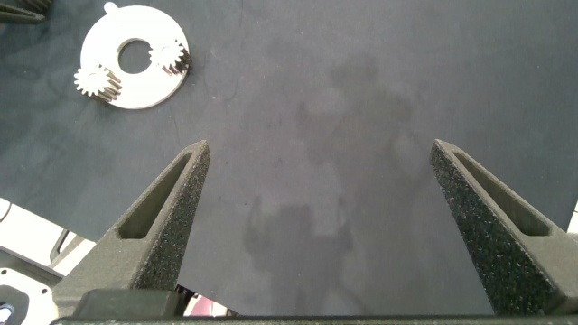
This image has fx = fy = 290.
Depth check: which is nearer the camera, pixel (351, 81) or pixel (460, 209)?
Pixel (460, 209)
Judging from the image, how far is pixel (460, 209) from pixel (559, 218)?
Approx. 0.383 meters
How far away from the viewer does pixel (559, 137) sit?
Approx. 0.376 meters
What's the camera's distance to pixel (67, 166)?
Approx. 0.368 meters
